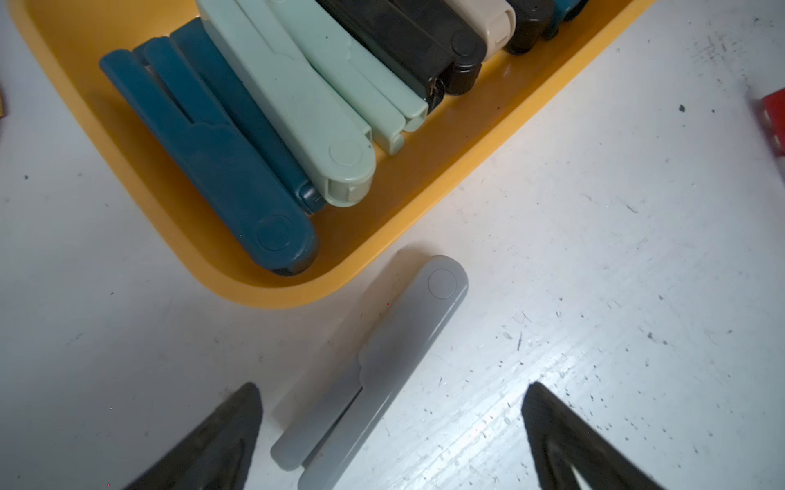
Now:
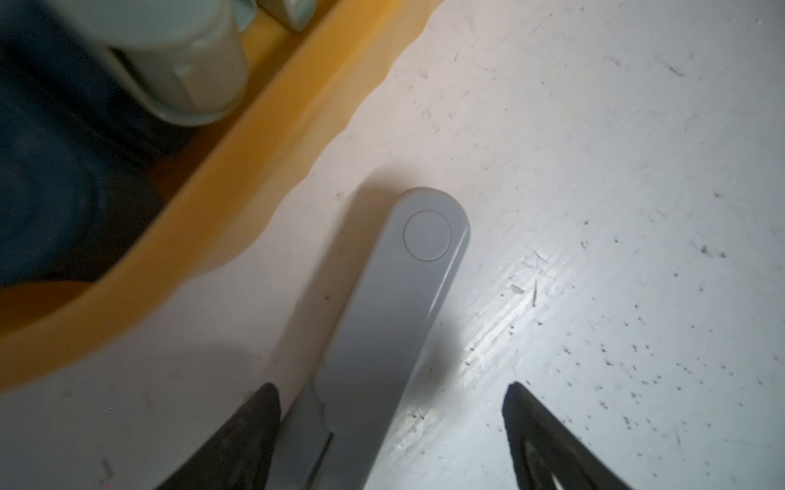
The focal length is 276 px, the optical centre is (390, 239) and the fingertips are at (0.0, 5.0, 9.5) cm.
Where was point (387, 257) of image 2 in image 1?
[416, 291]
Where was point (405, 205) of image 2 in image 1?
[432, 263]
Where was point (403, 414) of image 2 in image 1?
[417, 405]
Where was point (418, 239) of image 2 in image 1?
[436, 285]
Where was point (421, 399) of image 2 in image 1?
[433, 398]
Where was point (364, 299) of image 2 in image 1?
[398, 312]
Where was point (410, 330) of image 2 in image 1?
[421, 338]
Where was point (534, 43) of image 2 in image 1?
[534, 178]
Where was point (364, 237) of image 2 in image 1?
[405, 277]
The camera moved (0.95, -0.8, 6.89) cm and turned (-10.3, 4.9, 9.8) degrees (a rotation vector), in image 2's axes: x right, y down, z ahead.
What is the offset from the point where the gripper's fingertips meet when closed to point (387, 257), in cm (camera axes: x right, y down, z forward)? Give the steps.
In image 1: (416, 291)
Lens distortion: small, but non-square pixels can throw off triangulation
Depth by eye ≈ 9.1 cm
Right of the camera = (x - centre x) * depth / focal length = (387 - 390) * 9.1 / 276 = -0.1 cm
Down from the camera = (y - centre y) * depth / focal length = (257 - 239) * 9.1 / 276 = 0.6 cm
Offset = (right, down, depth) - fingertips = (-0.1, 0.6, 9.1) - (0.0, 5.0, 9.5) = (-0.1, -4.4, -0.4) cm
If I closed now, would that point be between the fingertips? no
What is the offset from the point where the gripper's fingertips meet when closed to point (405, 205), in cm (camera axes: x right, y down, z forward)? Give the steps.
In image 1: (432, 263)
Lens distortion: small
With the camera's turn undone = (432, 263) rotated by (10.3, -4.9, -9.8) degrees = (407, 208)
Shift in y = 208 - 205 = 3 px, too small to triangulate
Depth by eye ≈ 9.2 cm
Right of the camera = (x - centre x) * depth / focal length = (405 - 390) * 9.2 / 276 = 0.5 cm
Down from the camera = (y - centre y) * depth / focal length = (205 - 239) * 9.2 / 276 = -1.1 cm
Offset = (right, down, depth) - fingertips = (0.5, -1.1, 9.2) - (0.0, 5.0, 9.5) = (0.5, -6.1, -0.3) cm
If I closed now, would that point be between the fingertips? no
